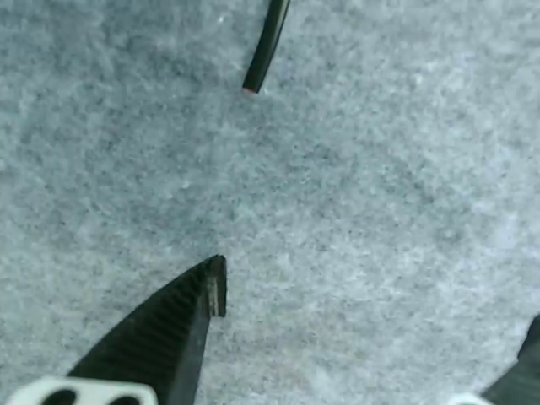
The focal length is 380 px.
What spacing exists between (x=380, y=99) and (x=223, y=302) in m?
0.080

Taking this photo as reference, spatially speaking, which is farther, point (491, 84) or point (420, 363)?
point (420, 363)

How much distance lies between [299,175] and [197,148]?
0.034 metres

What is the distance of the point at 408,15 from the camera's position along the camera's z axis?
112 millimetres

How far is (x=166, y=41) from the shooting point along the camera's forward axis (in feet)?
0.375

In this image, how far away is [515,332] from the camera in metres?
0.143

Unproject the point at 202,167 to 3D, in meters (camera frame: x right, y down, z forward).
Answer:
(-0.020, -0.010, 0.125)

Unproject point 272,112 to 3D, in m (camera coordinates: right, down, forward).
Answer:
(0.002, -0.027, 0.120)

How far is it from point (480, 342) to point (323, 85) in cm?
11.2

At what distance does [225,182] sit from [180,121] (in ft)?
0.079

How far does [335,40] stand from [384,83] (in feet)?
0.065

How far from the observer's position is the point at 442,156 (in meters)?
0.124

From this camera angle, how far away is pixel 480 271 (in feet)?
0.445

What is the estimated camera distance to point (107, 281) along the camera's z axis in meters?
0.137

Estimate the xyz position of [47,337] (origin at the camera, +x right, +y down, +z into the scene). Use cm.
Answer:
(-8.2, 5.2, 14.5)

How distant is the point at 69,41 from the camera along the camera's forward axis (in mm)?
115

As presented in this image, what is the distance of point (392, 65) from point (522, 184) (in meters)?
0.059

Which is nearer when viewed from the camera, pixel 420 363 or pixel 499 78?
pixel 499 78

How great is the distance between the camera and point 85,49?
0.115m

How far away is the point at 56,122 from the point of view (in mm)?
121
